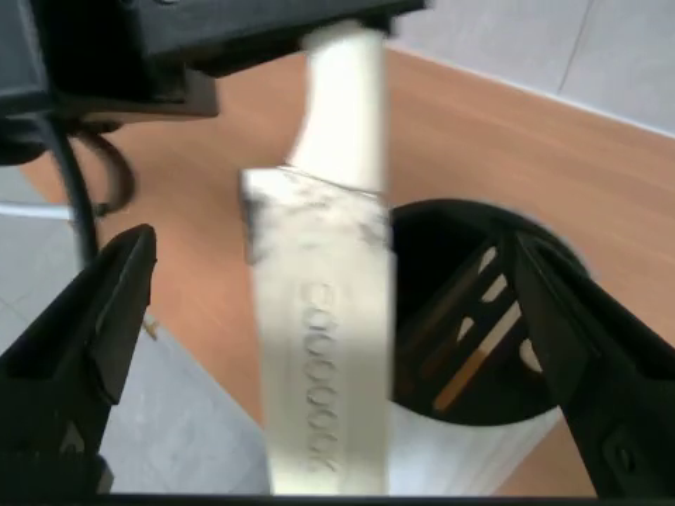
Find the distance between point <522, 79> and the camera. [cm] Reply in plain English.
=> The camera sees point <522, 79> at a depth of 70.1 centimetres.
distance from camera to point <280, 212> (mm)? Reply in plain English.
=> Measured from the camera, point <280, 212> is 148 millimetres away.
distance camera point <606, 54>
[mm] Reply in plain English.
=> The distance between the lens and point <606, 54> is 604 millimetres.
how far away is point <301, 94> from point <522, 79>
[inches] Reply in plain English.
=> Taking depth into account, point <522, 79> and point <301, 94> are 13.7 inches apart.
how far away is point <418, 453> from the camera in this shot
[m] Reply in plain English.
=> The camera sees point <418, 453> at a depth of 0.220 metres.
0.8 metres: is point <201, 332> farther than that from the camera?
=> no
